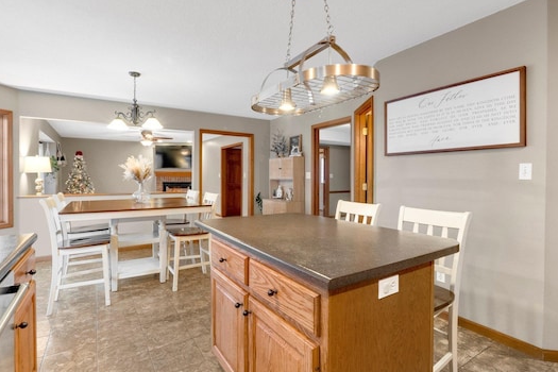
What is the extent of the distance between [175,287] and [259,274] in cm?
214

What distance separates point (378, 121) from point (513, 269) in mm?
1704

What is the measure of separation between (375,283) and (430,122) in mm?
1970

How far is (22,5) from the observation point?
1.99m

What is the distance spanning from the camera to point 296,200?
16.7 ft

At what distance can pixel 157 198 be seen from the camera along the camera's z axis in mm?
4257

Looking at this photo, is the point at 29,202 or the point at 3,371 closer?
the point at 3,371

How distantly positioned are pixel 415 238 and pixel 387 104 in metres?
1.86

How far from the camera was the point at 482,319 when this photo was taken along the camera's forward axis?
7.32ft

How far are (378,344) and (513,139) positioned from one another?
1824 mm

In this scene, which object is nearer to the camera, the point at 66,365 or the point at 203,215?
the point at 66,365

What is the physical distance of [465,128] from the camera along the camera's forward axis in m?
2.28

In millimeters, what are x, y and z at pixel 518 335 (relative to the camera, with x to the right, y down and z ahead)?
(1641, 1025, 2031)

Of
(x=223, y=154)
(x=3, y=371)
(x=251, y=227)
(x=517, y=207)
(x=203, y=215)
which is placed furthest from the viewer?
(x=223, y=154)

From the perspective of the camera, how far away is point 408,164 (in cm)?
274

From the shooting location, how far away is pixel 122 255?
4.31m

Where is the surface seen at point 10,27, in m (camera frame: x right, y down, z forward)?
(-2.11, -1.24, 2.28)

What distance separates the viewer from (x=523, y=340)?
78.9 inches

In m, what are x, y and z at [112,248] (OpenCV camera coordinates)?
(-1.73, 0.64, 3.04)

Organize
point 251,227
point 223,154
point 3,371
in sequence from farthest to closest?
point 223,154
point 251,227
point 3,371

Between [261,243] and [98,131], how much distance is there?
726cm

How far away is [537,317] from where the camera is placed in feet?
6.39
